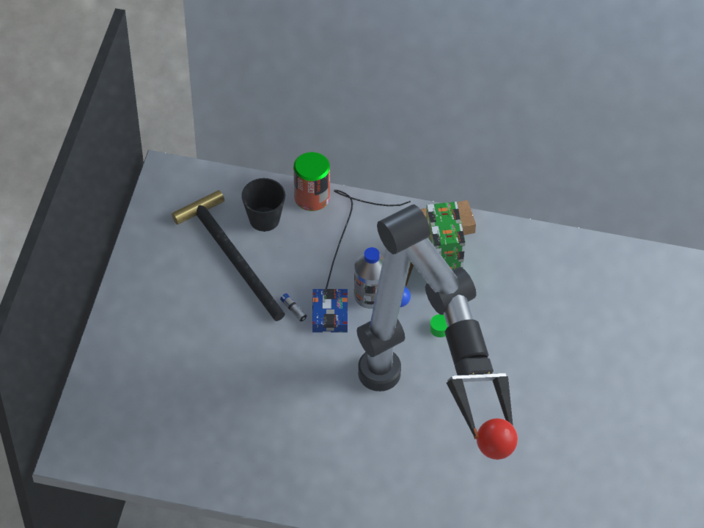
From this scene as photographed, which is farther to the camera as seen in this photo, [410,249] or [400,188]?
[400,188]

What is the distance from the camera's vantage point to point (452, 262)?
13.096 ft

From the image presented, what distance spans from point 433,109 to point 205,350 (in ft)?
2.820

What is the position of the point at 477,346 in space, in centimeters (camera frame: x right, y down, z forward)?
(22.1, 14.5, 359.0)

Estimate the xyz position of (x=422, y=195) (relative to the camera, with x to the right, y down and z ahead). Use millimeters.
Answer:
(165, -160, 4765)

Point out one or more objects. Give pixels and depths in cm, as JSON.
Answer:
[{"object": "cup", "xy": [263, 203], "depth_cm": 418.3}, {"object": "hammer", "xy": [228, 248], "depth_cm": 410.4}]

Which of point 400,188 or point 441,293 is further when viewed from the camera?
point 400,188

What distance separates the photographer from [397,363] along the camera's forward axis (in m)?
3.937

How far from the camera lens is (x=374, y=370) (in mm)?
3913

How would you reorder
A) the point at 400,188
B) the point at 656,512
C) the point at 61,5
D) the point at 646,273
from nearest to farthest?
the point at 656,512 < the point at 646,273 < the point at 400,188 < the point at 61,5

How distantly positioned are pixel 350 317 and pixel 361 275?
108 millimetres

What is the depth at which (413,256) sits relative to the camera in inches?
138.65

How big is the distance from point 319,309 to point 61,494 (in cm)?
66.5

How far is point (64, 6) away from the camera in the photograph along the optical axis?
569.1 centimetres

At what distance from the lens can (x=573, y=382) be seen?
3.957 meters

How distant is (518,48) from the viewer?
4.283m

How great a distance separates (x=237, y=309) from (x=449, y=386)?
0.640 metres

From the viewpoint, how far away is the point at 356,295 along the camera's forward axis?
4047mm
